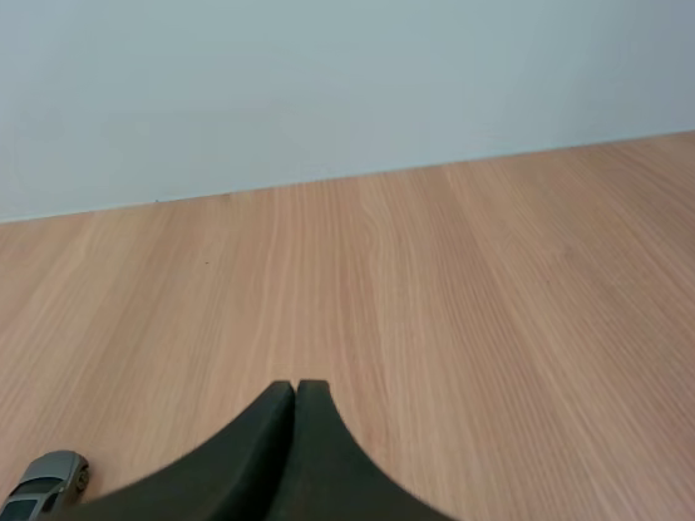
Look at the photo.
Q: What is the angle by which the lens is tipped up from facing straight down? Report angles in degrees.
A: 55
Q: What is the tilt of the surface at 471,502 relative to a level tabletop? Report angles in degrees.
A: 0
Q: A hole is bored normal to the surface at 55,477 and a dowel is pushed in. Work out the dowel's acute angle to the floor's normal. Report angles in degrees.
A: 15
